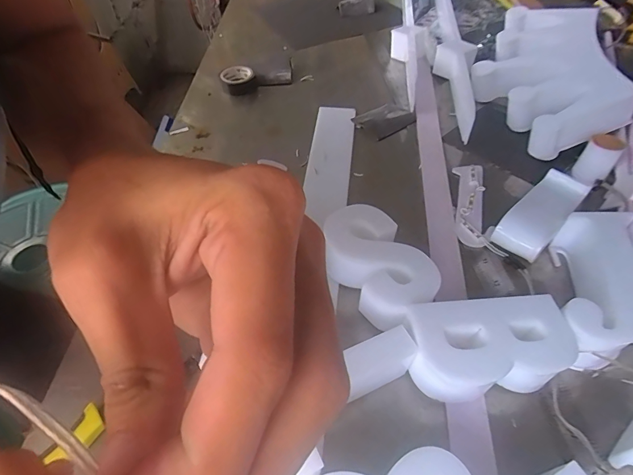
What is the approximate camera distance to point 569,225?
1.180ft

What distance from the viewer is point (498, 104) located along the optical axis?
21.58 inches

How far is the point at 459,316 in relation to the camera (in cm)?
28.3

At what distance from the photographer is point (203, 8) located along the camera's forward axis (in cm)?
189.9

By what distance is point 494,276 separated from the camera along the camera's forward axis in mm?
359

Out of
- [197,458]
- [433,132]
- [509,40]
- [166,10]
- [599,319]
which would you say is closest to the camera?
[197,458]

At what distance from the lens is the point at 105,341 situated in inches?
3.76

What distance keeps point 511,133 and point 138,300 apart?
1.808 feet

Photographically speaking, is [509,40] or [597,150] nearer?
[597,150]

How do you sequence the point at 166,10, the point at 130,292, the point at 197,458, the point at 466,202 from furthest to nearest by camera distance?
the point at 166,10 → the point at 466,202 → the point at 130,292 → the point at 197,458

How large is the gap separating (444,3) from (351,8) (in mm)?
179

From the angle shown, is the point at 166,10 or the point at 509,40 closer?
the point at 509,40

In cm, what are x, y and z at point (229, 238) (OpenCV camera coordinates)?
(-2.1, 0.0, 9.3)

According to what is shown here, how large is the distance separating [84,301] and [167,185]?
0.04 metres

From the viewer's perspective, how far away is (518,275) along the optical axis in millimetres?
358

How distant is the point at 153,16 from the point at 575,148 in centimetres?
247.6

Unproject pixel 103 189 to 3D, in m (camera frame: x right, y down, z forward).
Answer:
(-0.062, -0.014, 0.113)

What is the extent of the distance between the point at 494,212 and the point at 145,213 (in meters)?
0.50

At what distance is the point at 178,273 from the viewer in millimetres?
109

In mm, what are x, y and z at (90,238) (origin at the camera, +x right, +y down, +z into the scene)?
(-57, 0, 99)

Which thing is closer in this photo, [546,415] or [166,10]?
[546,415]

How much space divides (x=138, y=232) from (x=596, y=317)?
0.31 meters

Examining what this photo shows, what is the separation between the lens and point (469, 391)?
256 mm
